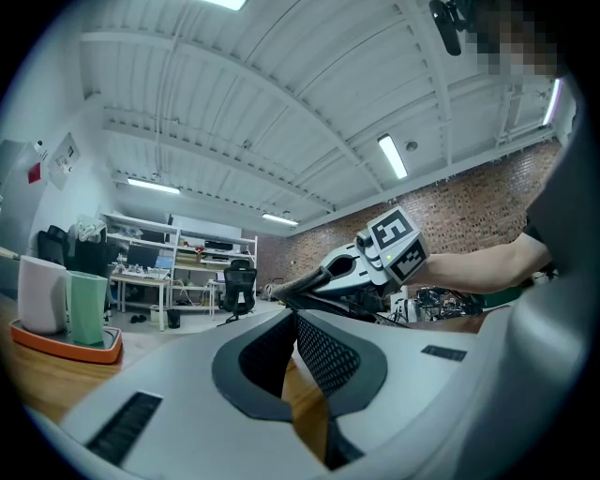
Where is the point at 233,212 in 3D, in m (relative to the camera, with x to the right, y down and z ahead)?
(-2.099, -0.885, 4.263)

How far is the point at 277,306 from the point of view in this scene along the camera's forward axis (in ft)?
13.479

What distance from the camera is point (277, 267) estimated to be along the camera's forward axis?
613.0 centimetres

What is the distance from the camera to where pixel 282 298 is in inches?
8.48

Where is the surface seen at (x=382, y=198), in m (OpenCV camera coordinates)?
(2.138, -1.076, 3.274)

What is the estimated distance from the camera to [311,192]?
11.704 feet

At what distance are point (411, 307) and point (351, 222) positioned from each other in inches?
112.00

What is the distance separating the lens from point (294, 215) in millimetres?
4860

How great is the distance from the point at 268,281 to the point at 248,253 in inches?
105.61

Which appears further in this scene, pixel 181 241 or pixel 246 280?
pixel 181 241

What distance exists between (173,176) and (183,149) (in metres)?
1.149

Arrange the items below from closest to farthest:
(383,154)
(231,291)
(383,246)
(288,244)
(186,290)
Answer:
(383,246), (231,291), (383,154), (186,290), (288,244)

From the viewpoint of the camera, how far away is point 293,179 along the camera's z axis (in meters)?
3.049

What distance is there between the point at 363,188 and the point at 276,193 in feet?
7.508

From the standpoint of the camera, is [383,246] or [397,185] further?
[397,185]

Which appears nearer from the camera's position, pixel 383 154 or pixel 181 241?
pixel 383 154

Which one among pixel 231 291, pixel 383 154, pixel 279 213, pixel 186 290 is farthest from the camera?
pixel 279 213

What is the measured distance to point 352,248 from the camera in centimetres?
23.9

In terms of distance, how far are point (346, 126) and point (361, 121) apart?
0.792 ft

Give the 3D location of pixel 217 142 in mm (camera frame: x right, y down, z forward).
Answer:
(-1336, -1613, 1863)

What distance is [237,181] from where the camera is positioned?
9.606 feet

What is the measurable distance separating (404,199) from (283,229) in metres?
4.166

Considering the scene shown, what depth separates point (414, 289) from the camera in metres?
2.473
